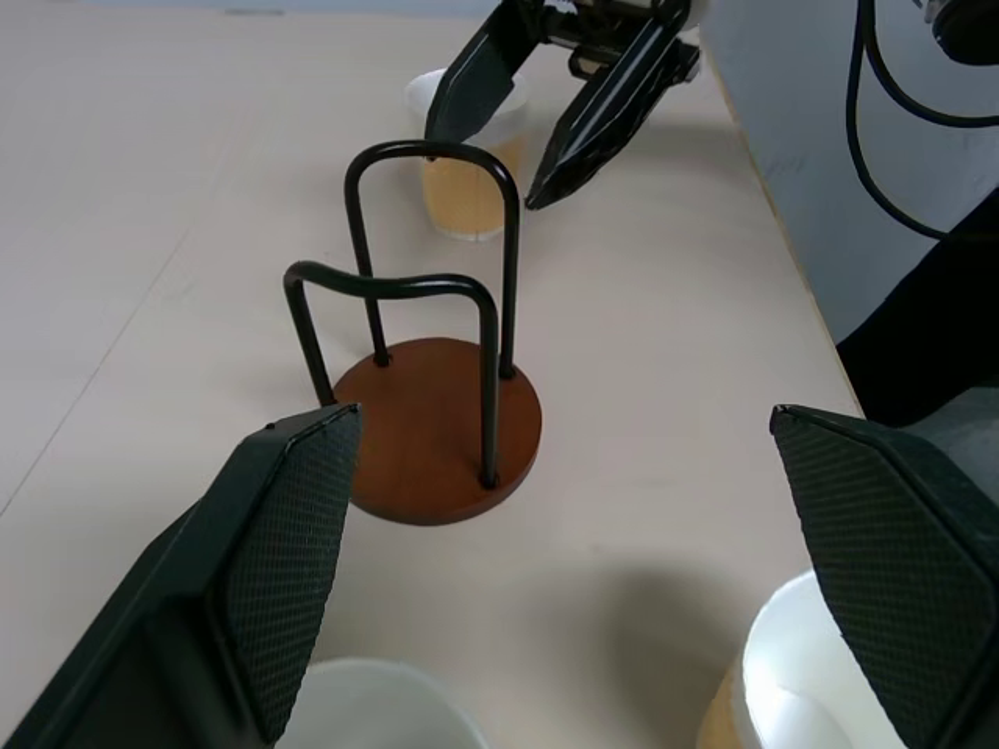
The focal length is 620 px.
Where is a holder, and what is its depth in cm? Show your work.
Pixel: (417, 484)
Edges: (391, 142), (430, 525)
Apparent size = √((430 − 391)² + (525 − 142)²) = 385 px
Physical size ≈ 15.6 cm
Depth = focal length × physical size ÷ apparent size = 620 × 15.6 ÷ 385 = 25.1 cm
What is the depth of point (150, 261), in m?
0.377
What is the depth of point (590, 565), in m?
0.258
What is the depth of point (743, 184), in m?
0.442
